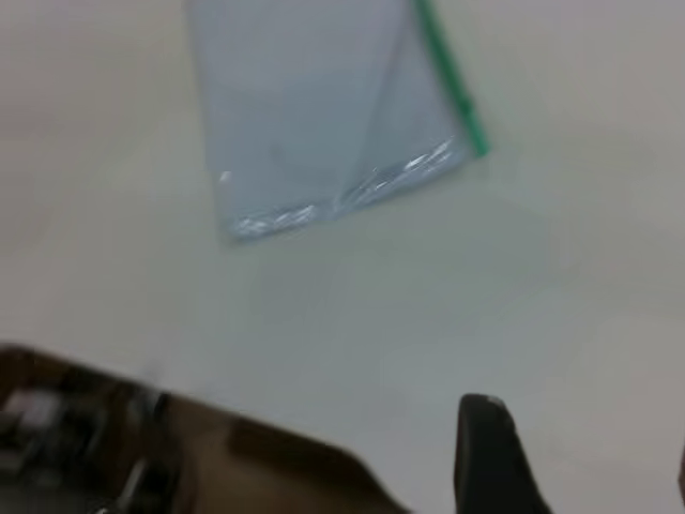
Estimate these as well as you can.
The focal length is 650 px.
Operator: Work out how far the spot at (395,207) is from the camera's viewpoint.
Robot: 20.8 inches
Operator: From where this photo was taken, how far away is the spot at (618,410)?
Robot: 17.2 inches
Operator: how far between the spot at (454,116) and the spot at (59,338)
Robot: 15.2 inches
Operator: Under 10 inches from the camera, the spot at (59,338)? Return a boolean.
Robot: False
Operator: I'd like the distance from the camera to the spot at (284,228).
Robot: 21.5 inches
